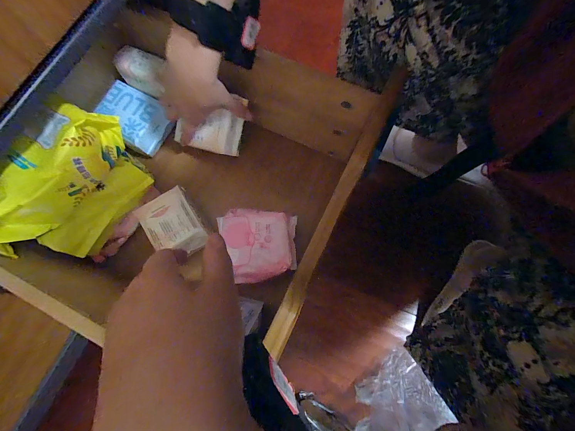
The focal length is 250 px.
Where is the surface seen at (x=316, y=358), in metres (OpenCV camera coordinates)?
(0.058, 0.286, 0.495)

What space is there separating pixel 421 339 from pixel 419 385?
14.8 cm

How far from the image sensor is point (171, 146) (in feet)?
1.513

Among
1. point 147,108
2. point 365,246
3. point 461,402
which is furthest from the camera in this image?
point 365,246

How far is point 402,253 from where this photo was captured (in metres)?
0.544

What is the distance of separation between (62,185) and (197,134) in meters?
0.188

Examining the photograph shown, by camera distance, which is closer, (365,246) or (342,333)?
(342,333)

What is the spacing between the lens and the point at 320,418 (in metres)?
0.436

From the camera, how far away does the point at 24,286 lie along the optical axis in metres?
0.252

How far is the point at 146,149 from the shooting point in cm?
42.8

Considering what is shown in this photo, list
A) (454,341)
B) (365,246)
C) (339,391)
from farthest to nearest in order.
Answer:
1. (365,246)
2. (339,391)
3. (454,341)

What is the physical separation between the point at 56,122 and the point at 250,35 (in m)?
0.249

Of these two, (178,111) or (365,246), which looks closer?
(178,111)

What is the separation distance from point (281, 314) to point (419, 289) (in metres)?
0.419

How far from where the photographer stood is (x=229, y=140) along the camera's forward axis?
39.4cm

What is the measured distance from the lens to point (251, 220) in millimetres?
366

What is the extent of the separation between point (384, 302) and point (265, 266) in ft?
0.997

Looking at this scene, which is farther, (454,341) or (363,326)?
(363,326)

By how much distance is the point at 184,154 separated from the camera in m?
0.457

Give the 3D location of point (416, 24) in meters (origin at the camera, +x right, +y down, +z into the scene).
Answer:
(0.121, -0.180, 0.233)

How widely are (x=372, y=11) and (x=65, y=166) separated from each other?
0.367 metres

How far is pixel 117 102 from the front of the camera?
425 mm

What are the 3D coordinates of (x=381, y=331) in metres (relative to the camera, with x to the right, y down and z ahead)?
(0.190, 0.234, 0.502)
